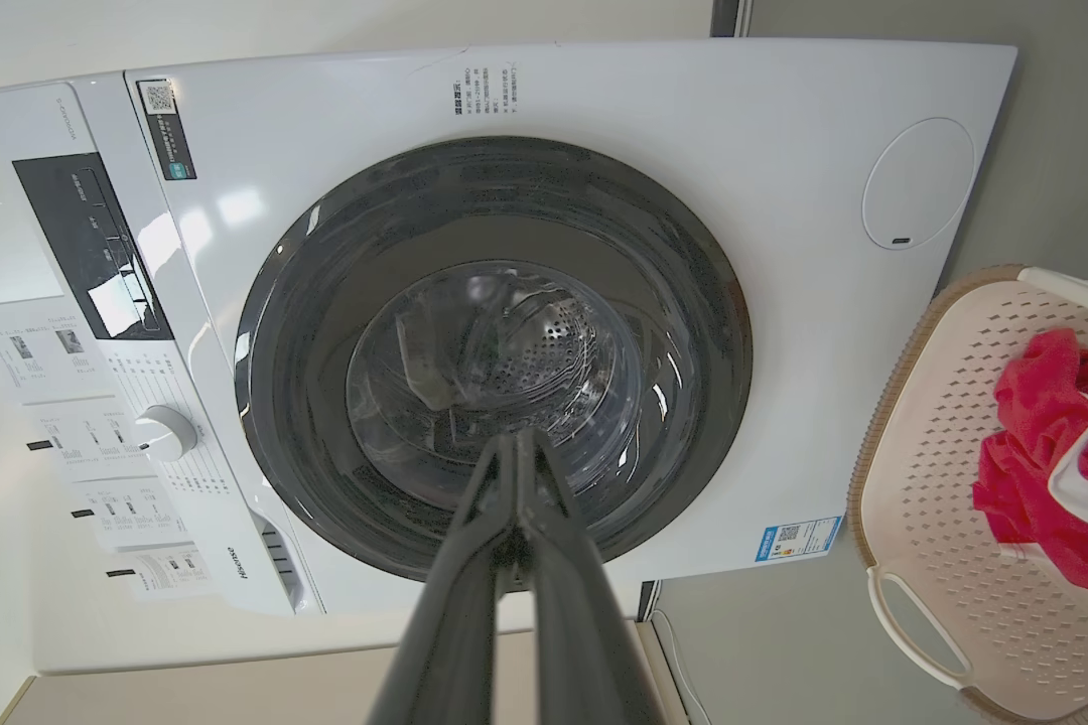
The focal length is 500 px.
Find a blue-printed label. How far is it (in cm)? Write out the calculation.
Position in the image: (792, 540)
Opposite edges: (759, 545), (835, 533)
Size in pixels = sqrt((835 - 759)**2 + (545 - 533)**2) = 77 px
True size ~ 10.4 cm
Depth = focal length * true size / size in pixels = 500 * 10.4 / 77 = 67.5 cm
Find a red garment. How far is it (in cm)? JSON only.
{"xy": [1039, 414], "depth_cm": 33.0}
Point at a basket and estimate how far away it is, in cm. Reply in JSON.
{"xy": [1057, 620], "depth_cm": 36.2}
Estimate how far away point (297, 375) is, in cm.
44.5
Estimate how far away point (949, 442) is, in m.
0.419
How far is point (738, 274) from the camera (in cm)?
44.0
